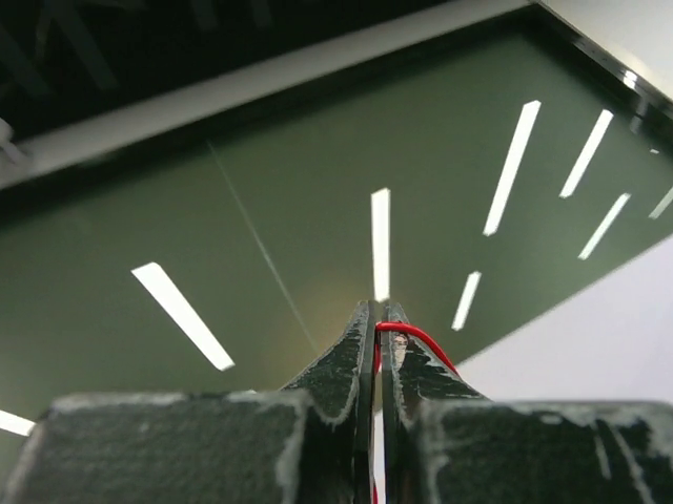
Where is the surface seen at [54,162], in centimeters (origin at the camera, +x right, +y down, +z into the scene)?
(-67.3, -21.6, 116.3)

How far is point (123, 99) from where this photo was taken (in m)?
1.24

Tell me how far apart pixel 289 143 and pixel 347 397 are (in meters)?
1.19

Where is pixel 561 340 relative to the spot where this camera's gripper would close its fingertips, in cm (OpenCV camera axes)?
(38.1, 13.8, 61.1)

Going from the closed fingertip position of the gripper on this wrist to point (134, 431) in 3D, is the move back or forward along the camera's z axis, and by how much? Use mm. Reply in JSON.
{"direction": "back", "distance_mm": 114}

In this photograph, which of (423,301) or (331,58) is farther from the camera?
(331,58)

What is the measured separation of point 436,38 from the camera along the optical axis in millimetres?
1380

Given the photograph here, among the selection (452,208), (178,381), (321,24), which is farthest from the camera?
(321,24)

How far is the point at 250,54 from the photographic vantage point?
51.30 inches

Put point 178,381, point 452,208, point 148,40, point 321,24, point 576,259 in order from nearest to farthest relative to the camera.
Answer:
point 178,381 → point 576,259 → point 452,208 → point 148,40 → point 321,24

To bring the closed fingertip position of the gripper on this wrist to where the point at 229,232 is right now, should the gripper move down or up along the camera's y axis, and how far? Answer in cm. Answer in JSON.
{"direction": "up", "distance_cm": 6.3}

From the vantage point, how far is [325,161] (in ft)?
3.86

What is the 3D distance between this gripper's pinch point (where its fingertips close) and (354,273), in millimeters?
837

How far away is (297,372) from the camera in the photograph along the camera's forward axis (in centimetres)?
87.5

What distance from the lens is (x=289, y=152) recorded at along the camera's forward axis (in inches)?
47.21

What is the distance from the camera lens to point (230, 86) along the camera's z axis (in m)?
1.29

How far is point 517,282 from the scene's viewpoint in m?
0.93

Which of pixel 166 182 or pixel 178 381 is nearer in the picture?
pixel 178 381

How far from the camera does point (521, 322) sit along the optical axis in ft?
2.88

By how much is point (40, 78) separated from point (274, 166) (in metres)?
0.56

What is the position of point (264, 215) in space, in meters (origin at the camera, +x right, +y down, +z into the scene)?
(-0.166, -0.085, 1.092)

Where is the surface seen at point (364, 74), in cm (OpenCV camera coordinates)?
(8.6, -53.2, 135.3)

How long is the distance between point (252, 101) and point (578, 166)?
87.7 centimetres

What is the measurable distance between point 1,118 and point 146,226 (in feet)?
1.41

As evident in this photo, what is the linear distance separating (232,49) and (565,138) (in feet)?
3.08

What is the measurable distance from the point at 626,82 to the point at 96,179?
1469 mm

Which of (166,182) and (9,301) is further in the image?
(166,182)
